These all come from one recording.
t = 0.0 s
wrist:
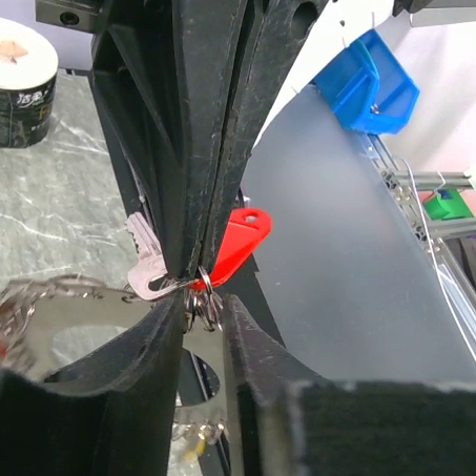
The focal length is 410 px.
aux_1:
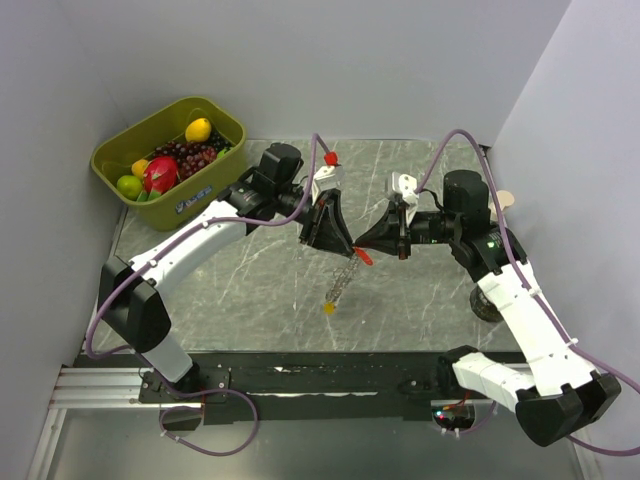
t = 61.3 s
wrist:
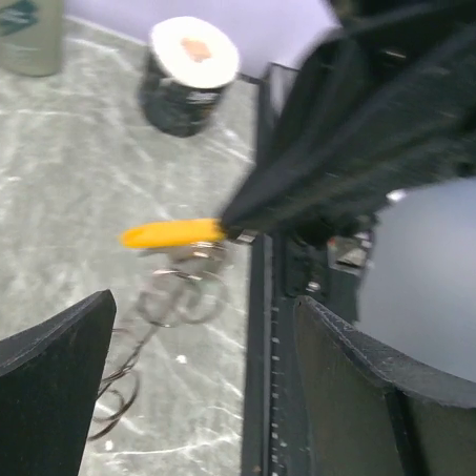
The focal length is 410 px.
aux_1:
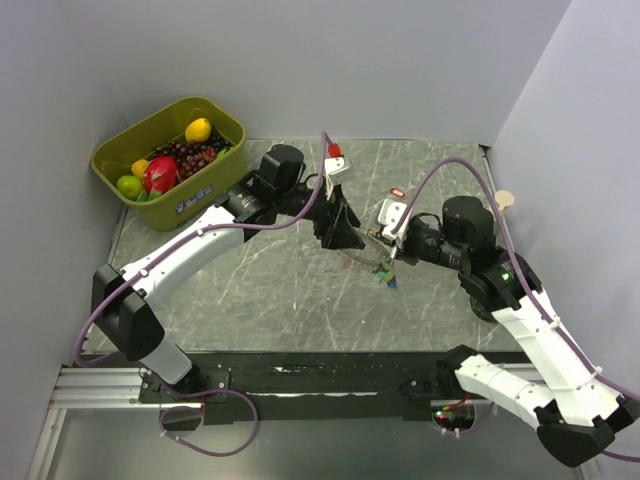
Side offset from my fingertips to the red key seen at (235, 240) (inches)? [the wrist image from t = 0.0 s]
0.5 inches right
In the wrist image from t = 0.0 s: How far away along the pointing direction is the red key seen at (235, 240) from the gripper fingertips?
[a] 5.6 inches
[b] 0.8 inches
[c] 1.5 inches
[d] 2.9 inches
[b] 0.8 inches
